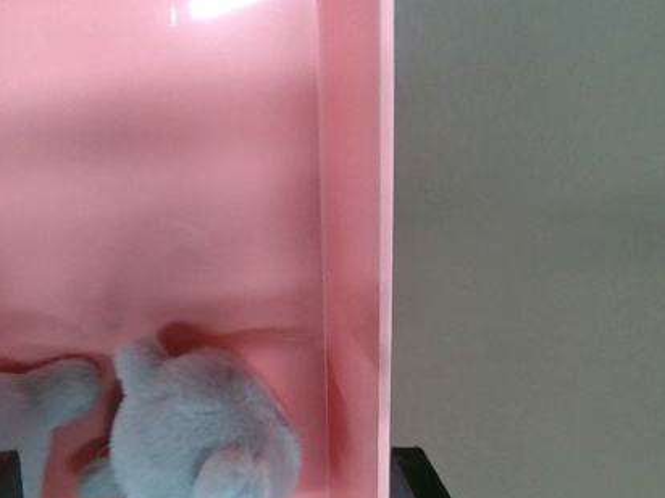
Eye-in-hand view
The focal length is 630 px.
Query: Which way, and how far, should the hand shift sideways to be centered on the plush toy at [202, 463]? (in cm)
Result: left 0.7 cm
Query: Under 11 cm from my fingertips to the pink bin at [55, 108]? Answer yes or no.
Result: no
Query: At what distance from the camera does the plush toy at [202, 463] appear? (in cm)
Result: 26.4 cm
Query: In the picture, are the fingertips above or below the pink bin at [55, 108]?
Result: below
